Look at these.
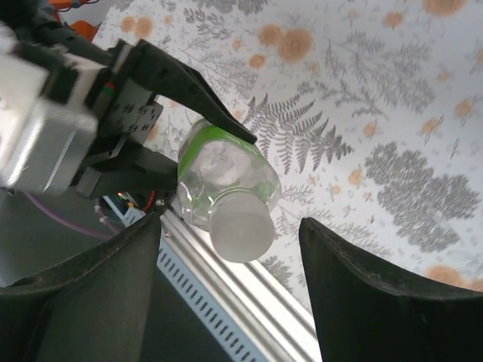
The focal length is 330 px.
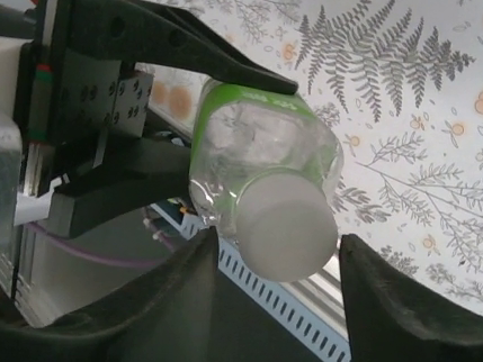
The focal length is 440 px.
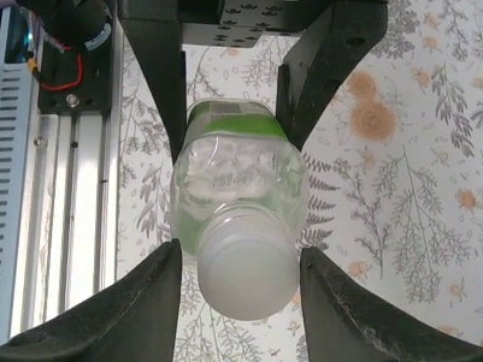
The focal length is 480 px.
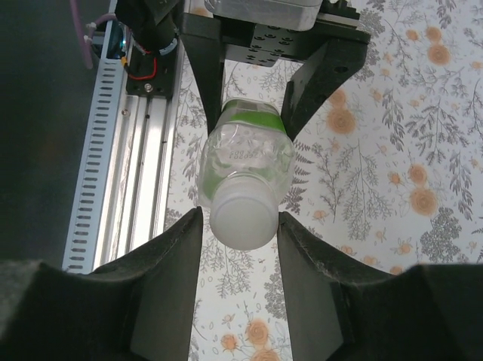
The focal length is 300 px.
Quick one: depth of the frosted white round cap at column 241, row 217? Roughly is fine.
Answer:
13 cm from the camera.
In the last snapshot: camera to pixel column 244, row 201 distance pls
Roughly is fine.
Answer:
It's 13 cm away.
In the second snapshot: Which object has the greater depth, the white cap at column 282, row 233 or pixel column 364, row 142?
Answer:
Pixel column 364, row 142, by depth.
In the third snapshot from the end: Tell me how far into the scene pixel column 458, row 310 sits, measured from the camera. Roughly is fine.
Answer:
Around 8 cm.
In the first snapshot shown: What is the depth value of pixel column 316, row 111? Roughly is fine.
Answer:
Close to 42 cm.
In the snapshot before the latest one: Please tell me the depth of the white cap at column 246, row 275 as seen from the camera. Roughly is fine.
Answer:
I'd estimate 15 cm.
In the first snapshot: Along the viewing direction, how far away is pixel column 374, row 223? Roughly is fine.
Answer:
Roughly 39 cm from the viewpoint.
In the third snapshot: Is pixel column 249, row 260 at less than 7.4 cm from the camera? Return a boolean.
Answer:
False
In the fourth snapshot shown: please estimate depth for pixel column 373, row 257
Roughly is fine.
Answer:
It's 42 cm away.
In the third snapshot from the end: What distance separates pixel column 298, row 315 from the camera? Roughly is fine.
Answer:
Estimated at 46 cm.
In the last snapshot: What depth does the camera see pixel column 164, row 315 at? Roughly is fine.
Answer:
Maybe 8 cm.
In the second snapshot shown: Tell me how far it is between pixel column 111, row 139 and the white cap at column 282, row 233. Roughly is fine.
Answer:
I get 13 cm.
